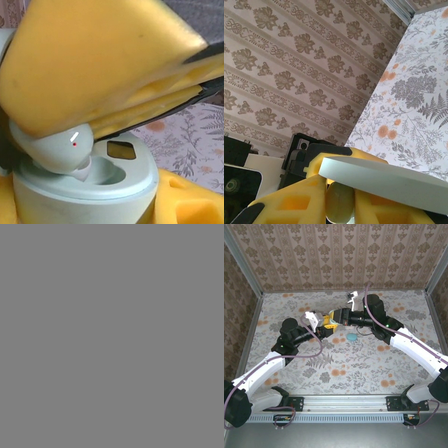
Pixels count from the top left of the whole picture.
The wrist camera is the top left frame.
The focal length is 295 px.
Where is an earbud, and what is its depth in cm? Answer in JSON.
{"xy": [60, 151], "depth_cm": 6.3}
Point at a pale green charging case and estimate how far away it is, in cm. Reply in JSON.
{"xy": [91, 204], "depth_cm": 6.7}
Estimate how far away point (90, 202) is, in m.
0.067
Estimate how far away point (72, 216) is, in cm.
6.8
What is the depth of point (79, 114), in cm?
5.7
